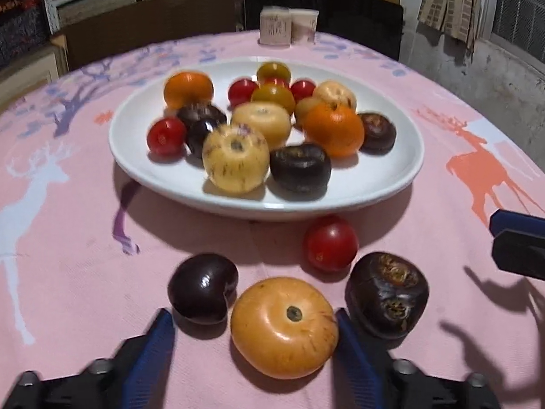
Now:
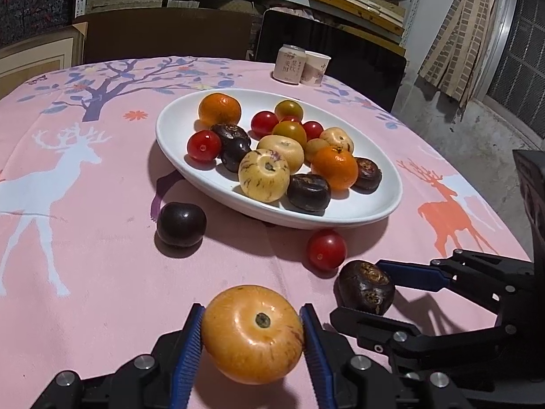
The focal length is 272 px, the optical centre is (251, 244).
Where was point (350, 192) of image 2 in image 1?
[360, 157]
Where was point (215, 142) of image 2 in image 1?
[176, 128]
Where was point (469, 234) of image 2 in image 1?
[508, 188]
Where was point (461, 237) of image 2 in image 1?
[499, 193]
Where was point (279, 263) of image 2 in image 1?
[267, 271]
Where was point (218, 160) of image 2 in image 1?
[188, 149]
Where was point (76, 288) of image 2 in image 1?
[41, 333]
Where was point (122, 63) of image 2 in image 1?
[98, 66]
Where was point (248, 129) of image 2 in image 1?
[226, 105]
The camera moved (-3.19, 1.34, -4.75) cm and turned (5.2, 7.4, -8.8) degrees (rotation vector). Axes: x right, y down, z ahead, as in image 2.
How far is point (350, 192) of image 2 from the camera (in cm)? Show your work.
Same point in image 1: (360, 157)
Lens distortion: too large to triangulate
Depth by eye: about 25.9 cm
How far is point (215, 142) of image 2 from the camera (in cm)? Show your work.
Same point in image 1: (176, 128)
Lens distortion: too large to triangulate
Depth by eye: about 22.0 cm
